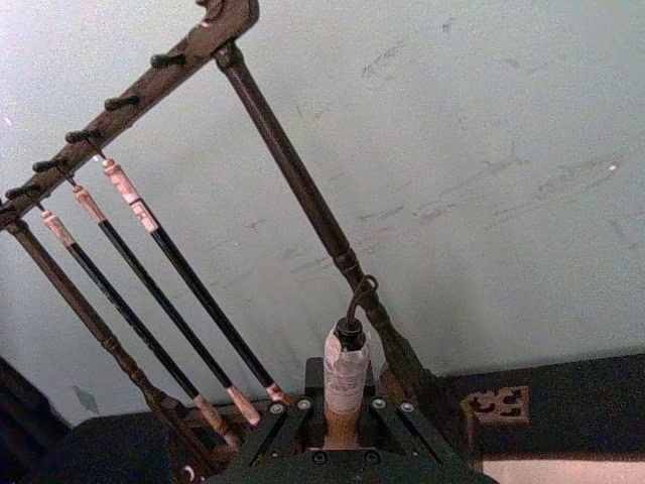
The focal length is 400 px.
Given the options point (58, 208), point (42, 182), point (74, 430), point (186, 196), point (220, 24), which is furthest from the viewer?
point (74, 430)

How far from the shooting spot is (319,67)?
0.29 m

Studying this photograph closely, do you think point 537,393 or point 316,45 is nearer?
point 316,45

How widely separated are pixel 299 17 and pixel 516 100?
0.516ft

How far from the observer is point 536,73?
245 mm

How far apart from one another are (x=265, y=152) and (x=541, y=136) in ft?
0.69

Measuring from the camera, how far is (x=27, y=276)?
600mm

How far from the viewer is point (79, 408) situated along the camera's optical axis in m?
0.81

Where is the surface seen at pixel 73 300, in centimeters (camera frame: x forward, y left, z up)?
(33.3, 20.9, -5.0)

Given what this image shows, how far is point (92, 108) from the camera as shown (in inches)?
15.12

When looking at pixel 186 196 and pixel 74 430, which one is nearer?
pixel 186 196

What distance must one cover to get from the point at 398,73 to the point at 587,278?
0.21 metres

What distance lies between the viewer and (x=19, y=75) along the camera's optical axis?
1.292 feet

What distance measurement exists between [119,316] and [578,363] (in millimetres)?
557

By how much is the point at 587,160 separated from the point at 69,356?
79.9cm

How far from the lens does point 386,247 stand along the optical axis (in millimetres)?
348

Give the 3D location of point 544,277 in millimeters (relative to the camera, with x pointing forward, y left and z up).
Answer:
(311, -177, -28)

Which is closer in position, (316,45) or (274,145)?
(274,145)

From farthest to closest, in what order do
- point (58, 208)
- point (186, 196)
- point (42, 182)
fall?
point (58, 208)
point (186, 196)
point (42, 182)

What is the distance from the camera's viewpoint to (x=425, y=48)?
25.9cm

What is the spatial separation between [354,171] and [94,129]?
185 millimetres

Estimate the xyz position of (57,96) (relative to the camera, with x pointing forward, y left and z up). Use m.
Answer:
(0.391, 0.261, 0.145)

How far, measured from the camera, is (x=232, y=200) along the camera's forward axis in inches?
15.08
